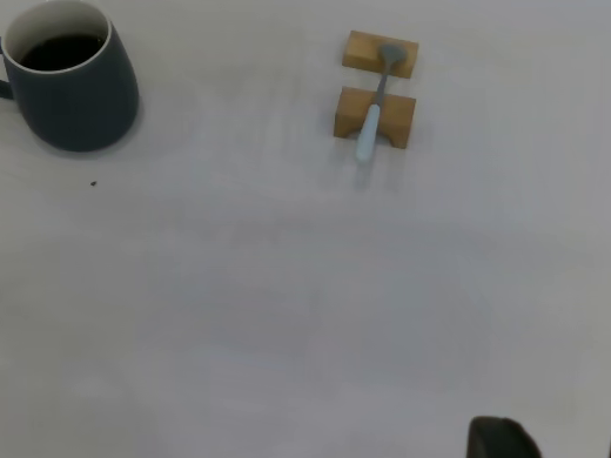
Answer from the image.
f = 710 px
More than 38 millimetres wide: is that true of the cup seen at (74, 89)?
yep
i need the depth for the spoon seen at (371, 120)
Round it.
It's 55 centimetres away.
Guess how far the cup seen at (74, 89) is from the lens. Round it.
Roughly 52 centimetres.
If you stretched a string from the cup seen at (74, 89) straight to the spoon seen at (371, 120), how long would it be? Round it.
My estimate is 22 centimetres.
